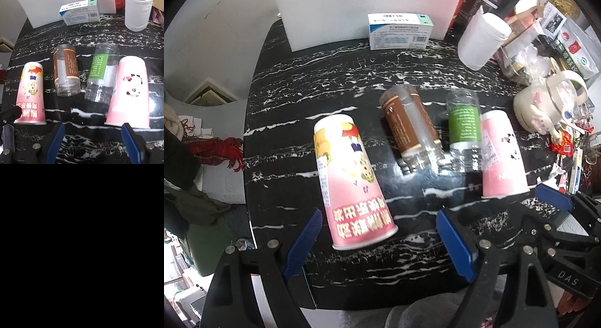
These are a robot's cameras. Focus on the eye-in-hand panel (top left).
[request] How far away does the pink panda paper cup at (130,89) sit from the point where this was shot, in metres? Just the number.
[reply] 0.174
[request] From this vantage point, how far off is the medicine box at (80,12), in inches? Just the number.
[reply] 12.0
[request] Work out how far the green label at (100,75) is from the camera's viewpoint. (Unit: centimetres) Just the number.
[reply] 21.3
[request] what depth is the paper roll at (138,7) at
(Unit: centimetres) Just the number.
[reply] 20.0
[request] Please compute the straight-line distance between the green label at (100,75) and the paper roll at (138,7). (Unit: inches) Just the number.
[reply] 8.0
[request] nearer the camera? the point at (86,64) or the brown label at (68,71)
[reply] brown label at (68,71)
